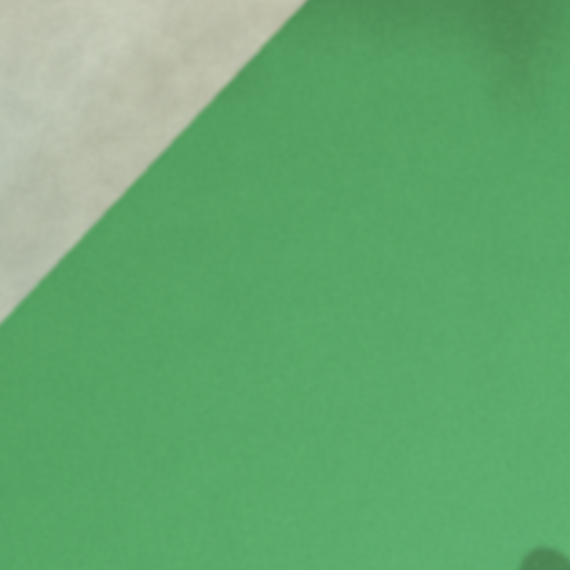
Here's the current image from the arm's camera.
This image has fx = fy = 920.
At what distance from the camera does point (126,237) appear, in centimetres?
49.4
Please compare point (500,372) and point (458,106) and say which is nearer to the camera.
point (500,372)
At what distance from the camera does point (490,488) appear, in centimetres?
36.9
At what distance from the camera does point (282,418) appear, in centimetres?
41.8
Give an estimate of the distance between point (490,488) and point (458,106). (in centimetres)
19.0
how far between point (500,372) and point (342,425)
(in centimetres)
7.3
What's the distance from my viewpoint to point (342,425), in centimetres?
40.5
